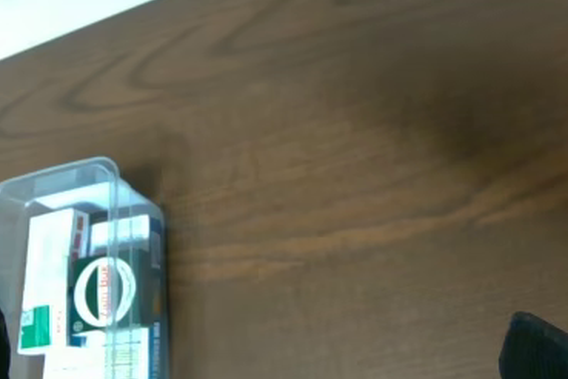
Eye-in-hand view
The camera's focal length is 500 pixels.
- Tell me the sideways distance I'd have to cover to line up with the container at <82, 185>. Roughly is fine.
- left: 6 inches
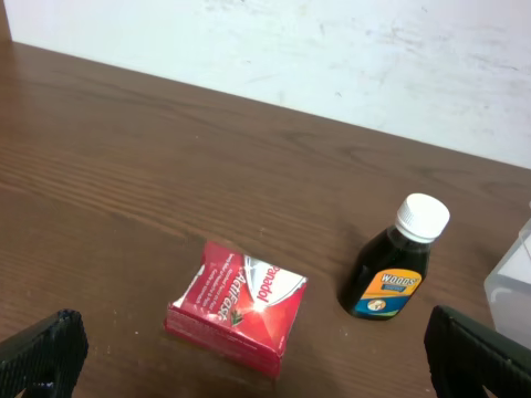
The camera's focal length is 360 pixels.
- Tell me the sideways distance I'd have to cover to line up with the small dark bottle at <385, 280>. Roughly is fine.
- right: 4 inches
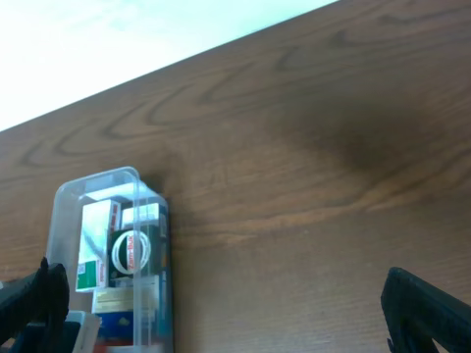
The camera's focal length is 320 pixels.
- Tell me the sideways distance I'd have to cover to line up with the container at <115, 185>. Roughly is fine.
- left: 6 inches
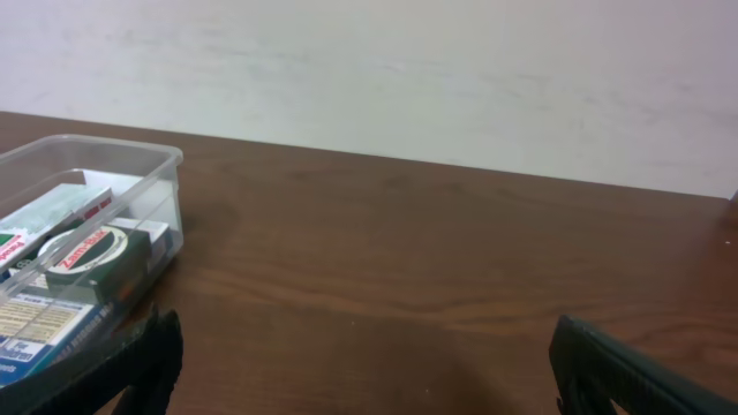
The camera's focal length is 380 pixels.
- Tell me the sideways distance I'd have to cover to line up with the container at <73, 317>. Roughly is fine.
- left: 8 inches
